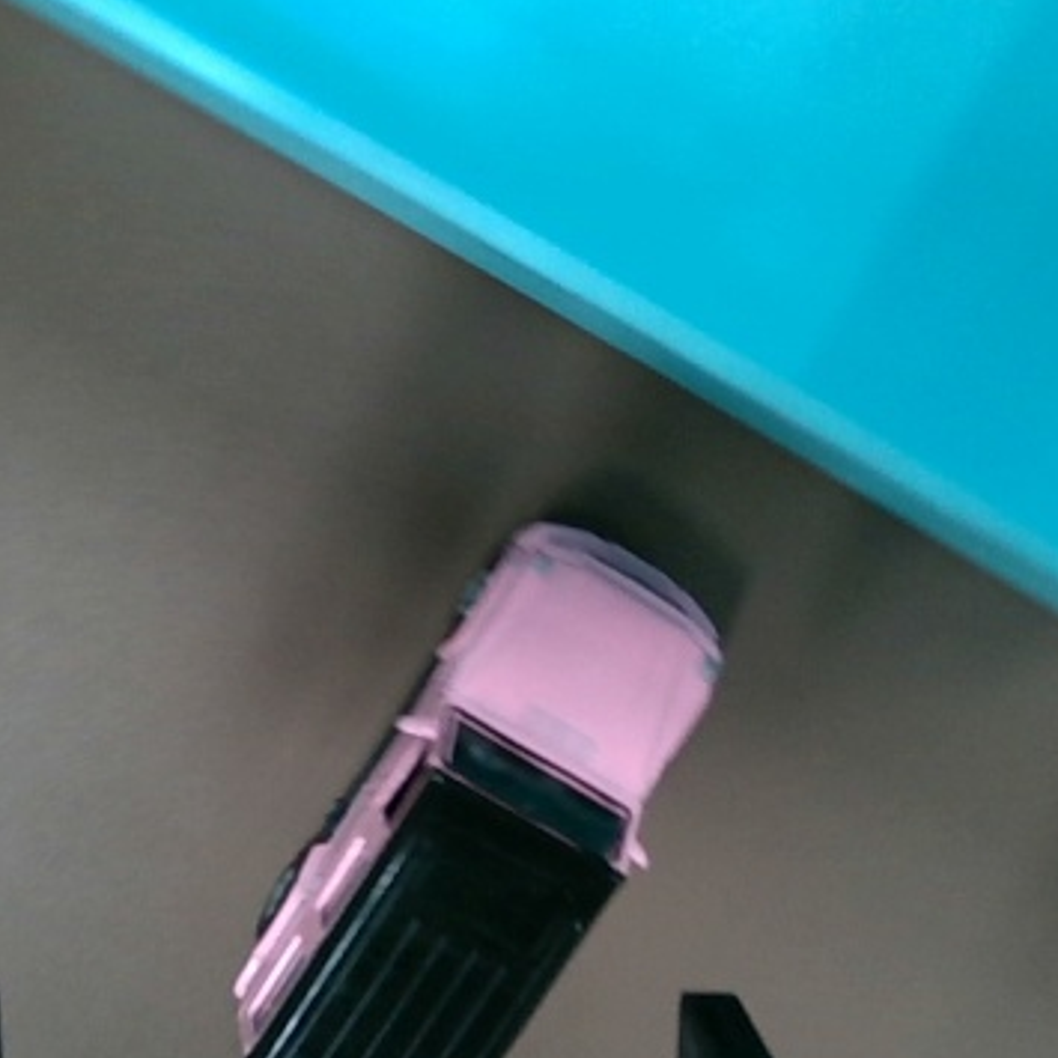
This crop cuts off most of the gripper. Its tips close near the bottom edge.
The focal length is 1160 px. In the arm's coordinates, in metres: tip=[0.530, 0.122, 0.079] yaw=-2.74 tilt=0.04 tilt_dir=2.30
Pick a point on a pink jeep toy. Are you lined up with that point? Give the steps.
Pink jeep toy: pixel (478, 841)
Where the gripper would land: (352, 980)
Offset right in the image ≈ 0.019 m
Offset up in the image ≈ 0.021 m
Image right, in the arm's axes = (cos(yaw), sin(yaw)) = (cos(-2.74), sin(-2.74)) = (-0.920, -0.391)
Image up, in the arm's axes = (-sin(yaw), cos(yaw)) = (0.391, -0.920)
Move = offset right × image right + offset up × image up = 0.019 × (-0.920, -0.391) + 0.021 × (0.391, -0.920) = (-0.009, -0.027) m
Target = tip + move = (0.530, 0.122) + (-0.009, -0.027) = (0.521, 0.095) m
Distance to move = √((-0.009)² + (-0.027)²) = 0.028 m
Lined up (within 0.02 m)? 0.028 ≥ 0.02, so no
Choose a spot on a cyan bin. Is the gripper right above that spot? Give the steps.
Cyan bin: pixel (895, 144)
Where the gripper would land: (352, 980)
Offset right in the image ≈ 0.101 m
Offset up in the image ≈ 0.133 m
Image right, in the arm's axes = (cos(yaw), sin(yaw)) = (cos(-2.74), sin(-2.74)) = (-0.920, -0.391)
Image up, in the arm's axes = (-sin(yaw), cos(yaw)) = (0.391, -0.920)
Move = offset right × image right + offset up × image up = 0.101 × (-0.920, -0.391) + 0.133 × (0.391, -0.920) = (-0.041, -0.162) m
Target = tip + move = (0.530, 0.122) + (-0.041, -0.162) = (0.489, -0.040) m
Distance to move = √((-0.041)² + (-0.162)²) = 0.167 m
Lined up (within 0.02 m)? 0.167 ≥ 0.02, so no
